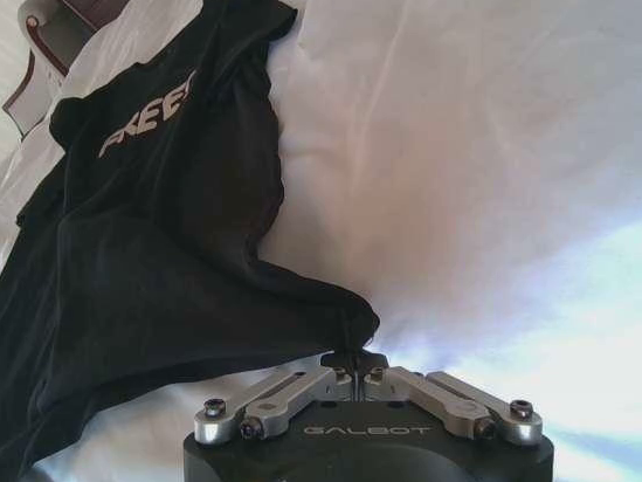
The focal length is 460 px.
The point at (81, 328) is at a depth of 33.0cm.
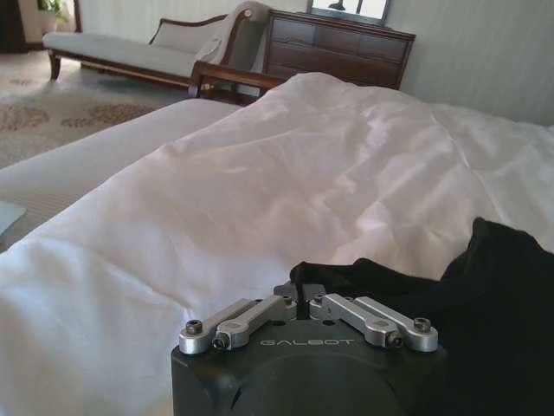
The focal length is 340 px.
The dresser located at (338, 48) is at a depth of 266.7cm.
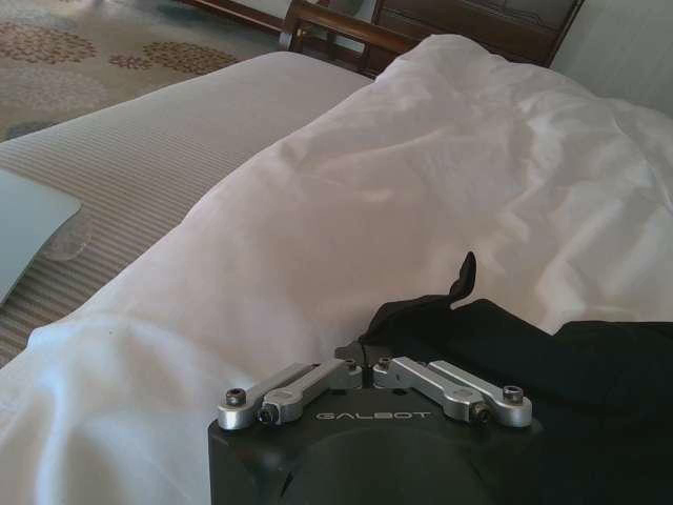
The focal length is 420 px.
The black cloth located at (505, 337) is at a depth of 26.2cm.
